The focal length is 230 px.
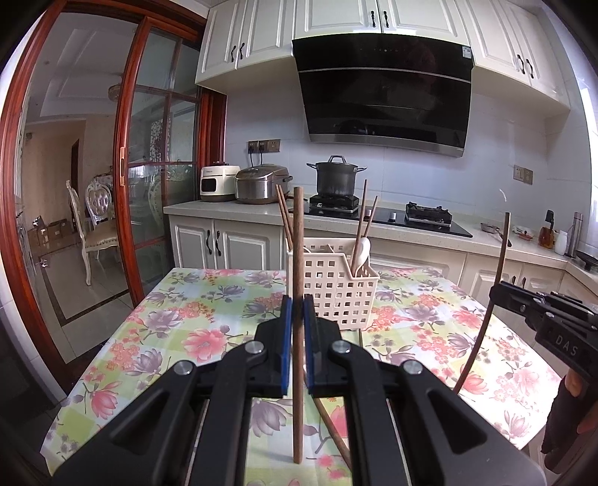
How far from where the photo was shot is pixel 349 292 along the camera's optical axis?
13.94 inches

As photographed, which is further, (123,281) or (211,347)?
(123,281)

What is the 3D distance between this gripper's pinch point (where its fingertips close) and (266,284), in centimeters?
42.9

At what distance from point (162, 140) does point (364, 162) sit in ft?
4.32

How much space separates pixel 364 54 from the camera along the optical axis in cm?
79.6

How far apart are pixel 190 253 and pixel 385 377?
1.32 metres

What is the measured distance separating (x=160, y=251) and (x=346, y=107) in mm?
1484

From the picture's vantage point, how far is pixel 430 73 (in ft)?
2.40

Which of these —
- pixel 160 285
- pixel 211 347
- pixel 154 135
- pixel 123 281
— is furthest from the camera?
pixel 123 281

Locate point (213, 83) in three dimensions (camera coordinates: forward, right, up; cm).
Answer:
(120.7, -57.2, 110.8)

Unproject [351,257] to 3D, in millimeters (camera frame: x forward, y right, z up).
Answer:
(412, 96, -21)

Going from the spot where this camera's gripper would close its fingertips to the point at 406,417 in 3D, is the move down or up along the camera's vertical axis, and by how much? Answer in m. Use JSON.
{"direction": "down", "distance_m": 0.020}

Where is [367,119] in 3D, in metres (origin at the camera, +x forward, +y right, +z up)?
(1.064, 0.370, 0.677)

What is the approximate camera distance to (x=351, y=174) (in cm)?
102.6

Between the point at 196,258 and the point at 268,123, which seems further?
the point at 268,123

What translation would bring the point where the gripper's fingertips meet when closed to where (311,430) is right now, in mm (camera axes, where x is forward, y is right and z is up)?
(68, 15, -172)

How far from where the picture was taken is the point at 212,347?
0.32 m

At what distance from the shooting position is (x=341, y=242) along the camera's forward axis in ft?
1.35

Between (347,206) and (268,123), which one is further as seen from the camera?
(268,123)

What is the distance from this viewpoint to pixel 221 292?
498 mm

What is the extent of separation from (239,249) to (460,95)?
135.8cm

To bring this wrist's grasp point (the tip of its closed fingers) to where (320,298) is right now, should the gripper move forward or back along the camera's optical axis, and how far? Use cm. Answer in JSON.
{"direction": "forward", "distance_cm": 22.3}

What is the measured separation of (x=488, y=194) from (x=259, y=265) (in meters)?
1.39

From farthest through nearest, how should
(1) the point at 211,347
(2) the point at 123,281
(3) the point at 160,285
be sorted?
(2) the point at 123,281
(3) the point at 160,285
(1) the point at 211,347

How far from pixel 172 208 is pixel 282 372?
1337 mm

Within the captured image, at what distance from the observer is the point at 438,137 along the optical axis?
0.96m

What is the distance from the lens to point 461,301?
466 mm
